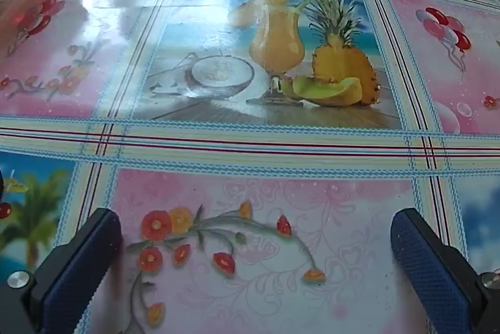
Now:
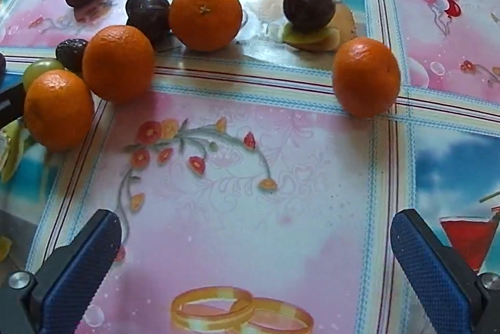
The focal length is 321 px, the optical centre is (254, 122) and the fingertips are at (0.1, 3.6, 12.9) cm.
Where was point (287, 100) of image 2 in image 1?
[318, 169]
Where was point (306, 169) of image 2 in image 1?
[354, 250]
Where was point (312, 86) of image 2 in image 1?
[343, 149]
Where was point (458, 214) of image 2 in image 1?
out of view
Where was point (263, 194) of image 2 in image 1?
[309, 287]
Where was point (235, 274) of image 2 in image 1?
out of view
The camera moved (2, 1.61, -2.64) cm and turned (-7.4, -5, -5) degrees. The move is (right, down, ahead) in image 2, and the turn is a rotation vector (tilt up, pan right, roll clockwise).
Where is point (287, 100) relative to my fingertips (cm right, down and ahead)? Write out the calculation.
Same point in image 1: (318, 169)
Lens distortion: small
With the camera's turn undone = (318, 169) rotated by (7.4, 5, 5) degrees = (344, 134)
Shift in x = 344 - 287 = 57 px
Pixels from centre = 344 - 254 = 90 px
Depth = (focal length * move right - pixels from centre * move ahead) / shift = (321 * 2 - 90 * (-2.64)) / 57 = (642 - (-237.6)) / 57 = 879.6 / 57 = 15.4 cm
Right of the camera = (x - centre x) * depth / focal length = (287 - 254) * 15.4 / 321 = 1.6 cm
Down from the camera = (y - centre y) * depth / focal length = (100 - 122) * 15.4 / 321 = -1.1 cm
From the fingertips = (right, down, depth) - fingertips = (1.6, -1.1, 15.4) - (0.1, 3.6, 12.9) = (1.5, -4.7, 2.5) cm
Between the fingers? no
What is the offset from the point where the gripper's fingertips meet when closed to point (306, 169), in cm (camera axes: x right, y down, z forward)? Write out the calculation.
Same point in image 1: (354, 250)
Lens distortion: too large to triangulate
Depth ≈ 13.5 cm
Right of the camera = (x - centre x) * depth / focal length = (306 - 254) * 13.5 / 321 = 2.2 cm
Down from the camera = (y - centre y) * depth / focal length = (169 - 122) * 13.5 / 321 = 2.0 cm
From the fingertips = (right, down, depth) - fingertips = (2.2, 2.0, 13.5) - (0.1, 3.6, 12.9) = (2.1, -1.6, 0.6) cm
Between the fingers? maybe
